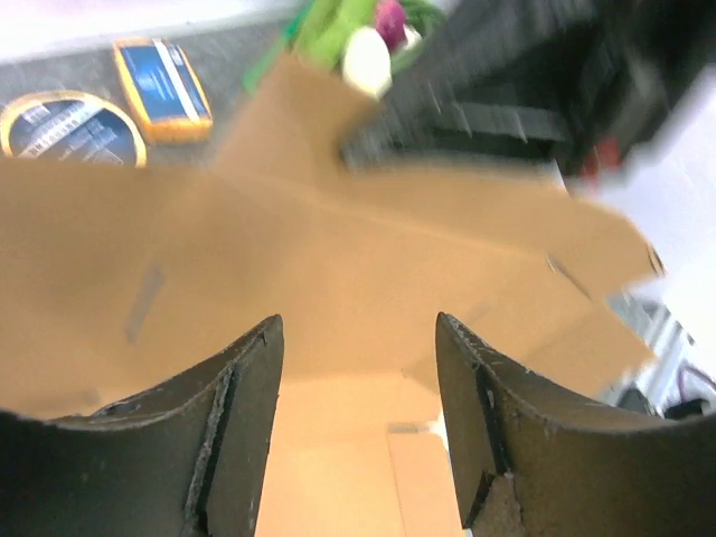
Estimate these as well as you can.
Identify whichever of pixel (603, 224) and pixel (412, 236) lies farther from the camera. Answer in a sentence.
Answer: Pixel (603, 224), it's more distant.
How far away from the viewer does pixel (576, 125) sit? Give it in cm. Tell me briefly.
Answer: 14.1 cm.
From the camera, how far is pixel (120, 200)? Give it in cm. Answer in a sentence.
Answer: The depth is 15.2 cm.
